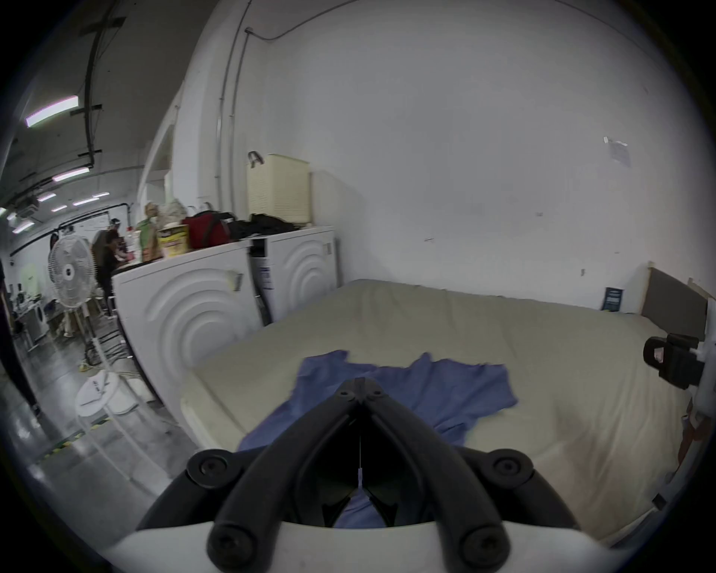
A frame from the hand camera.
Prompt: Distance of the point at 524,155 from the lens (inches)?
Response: About 30.2 in

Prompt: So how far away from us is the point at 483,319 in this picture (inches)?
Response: About 29.8 in

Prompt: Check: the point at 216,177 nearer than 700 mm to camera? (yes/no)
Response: No

